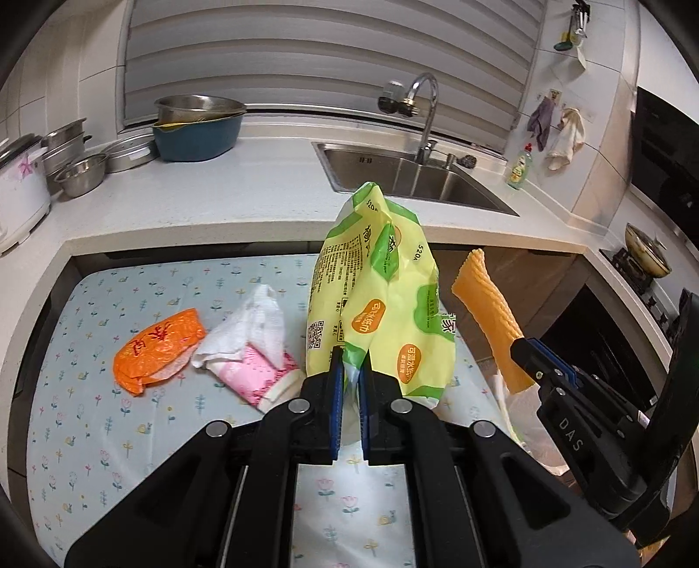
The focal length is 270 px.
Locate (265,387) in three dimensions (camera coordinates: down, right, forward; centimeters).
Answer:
(10.5, -8.6, 25.0)

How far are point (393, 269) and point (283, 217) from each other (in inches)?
12.27

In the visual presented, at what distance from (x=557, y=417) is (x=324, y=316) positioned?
0.136 metres

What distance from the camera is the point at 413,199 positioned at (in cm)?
57.3

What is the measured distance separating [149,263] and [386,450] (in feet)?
1.643

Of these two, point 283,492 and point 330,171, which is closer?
point 283,492

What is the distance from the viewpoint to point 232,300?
364 mm

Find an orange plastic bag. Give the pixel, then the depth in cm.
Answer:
(157, 349), 24.8 cm

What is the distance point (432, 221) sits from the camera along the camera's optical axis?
50.4 cm

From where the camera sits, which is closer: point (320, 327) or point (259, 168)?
point (320, 327)

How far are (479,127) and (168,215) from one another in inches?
48.49

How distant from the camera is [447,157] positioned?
90.6cm

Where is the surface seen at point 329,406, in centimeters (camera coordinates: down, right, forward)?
(4.0, -0.7, 8.2)

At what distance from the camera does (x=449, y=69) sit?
75.8 centimetres

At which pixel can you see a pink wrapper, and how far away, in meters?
(253,372), 0.257 meters

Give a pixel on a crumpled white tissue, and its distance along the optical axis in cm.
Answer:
(258,323), 28.0 cm

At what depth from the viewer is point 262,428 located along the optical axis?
68 mm

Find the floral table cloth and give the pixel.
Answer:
(109, 315)

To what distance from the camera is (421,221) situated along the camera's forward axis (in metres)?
0.494

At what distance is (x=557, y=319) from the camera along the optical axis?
2.955 feet

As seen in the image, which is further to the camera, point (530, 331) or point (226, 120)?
point (530, 331)
